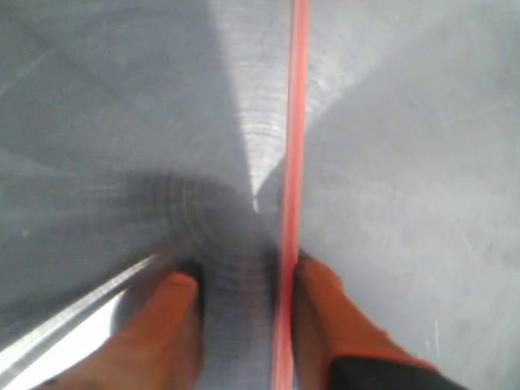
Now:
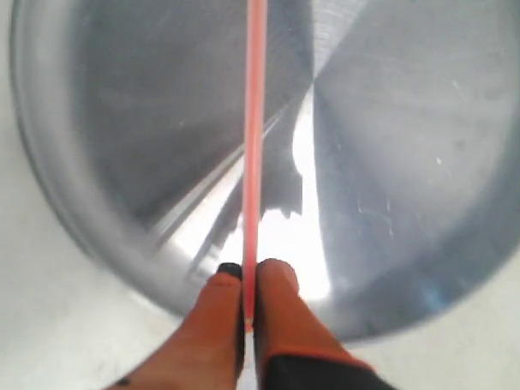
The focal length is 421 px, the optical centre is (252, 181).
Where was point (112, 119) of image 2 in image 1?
out of view
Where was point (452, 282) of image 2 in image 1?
out of view
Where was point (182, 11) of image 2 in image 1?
[60, 39]
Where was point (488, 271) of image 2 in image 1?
out of view
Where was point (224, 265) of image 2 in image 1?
on the gripper
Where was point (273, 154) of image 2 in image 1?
hidden
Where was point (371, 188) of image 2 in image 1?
hidden
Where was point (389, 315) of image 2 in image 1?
out of view
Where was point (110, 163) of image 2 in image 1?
out of view
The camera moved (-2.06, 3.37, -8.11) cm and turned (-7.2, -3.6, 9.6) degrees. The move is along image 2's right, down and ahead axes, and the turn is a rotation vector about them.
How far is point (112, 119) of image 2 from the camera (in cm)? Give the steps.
Same point in image 1: out of view, so can't triangulate
Estimated depth ≈ 19.9 cm
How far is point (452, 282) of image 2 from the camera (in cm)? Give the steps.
Same point in image 1: out of view, so can't triangulate
Estimated depth ≈ 21.6 cm
